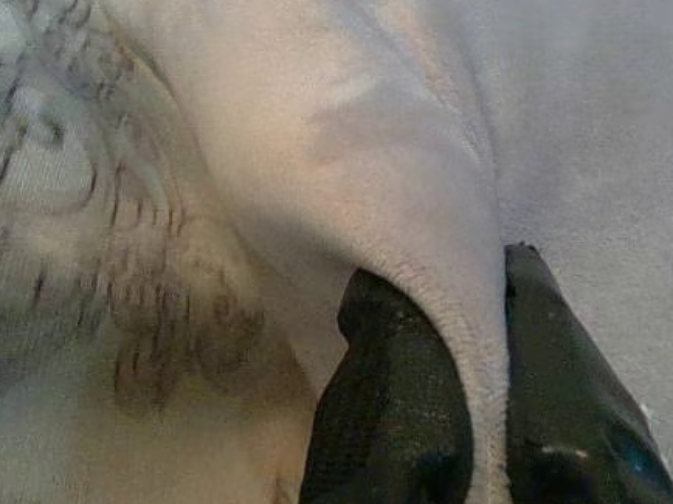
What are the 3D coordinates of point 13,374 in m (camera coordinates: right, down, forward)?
(-0.056, 0.021, 0.118)

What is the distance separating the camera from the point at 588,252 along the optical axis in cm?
10.2

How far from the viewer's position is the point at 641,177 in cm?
10.6

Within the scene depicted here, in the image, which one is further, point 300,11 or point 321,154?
point 300,11

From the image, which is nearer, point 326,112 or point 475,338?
point 475,338

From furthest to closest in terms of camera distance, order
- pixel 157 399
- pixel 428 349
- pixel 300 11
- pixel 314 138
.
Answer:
1. pixel 157 399
2. pixel 300 11
3. pixel 314 138
4. pixel 428 349

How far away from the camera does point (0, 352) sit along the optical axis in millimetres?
116

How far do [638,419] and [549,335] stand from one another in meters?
0.012

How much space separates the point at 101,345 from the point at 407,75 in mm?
82

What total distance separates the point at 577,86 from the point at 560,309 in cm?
5.8

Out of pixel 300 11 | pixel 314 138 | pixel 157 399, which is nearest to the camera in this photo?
pixel 314 138

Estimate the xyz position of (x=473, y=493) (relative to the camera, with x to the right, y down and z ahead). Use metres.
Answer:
(0.014, 0.024, 0.063)

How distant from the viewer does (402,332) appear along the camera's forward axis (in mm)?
66

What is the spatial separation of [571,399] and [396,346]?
0.72 inches

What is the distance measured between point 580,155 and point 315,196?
0.054m

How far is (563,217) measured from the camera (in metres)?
0.105

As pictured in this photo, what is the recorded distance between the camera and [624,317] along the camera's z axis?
0.096 m

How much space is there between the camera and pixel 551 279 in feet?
0.253

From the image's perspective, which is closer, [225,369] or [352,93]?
[352,93]

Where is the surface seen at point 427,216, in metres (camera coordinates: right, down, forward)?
(0.011, -0.004, 0.075)

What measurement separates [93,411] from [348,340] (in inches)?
3.21

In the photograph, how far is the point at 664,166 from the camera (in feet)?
0.350

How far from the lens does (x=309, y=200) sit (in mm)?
83
